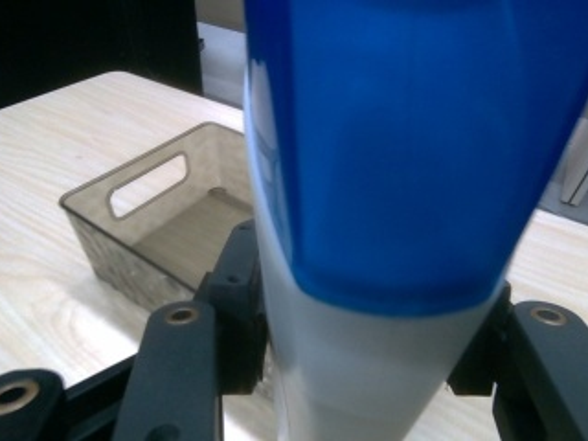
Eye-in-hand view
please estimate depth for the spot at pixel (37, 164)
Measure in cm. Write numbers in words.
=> Forty-five centimetres.
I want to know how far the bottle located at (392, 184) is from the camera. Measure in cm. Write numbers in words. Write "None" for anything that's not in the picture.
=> Five centimetres.
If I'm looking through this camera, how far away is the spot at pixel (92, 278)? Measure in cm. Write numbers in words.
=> Thirty-three centimetres.
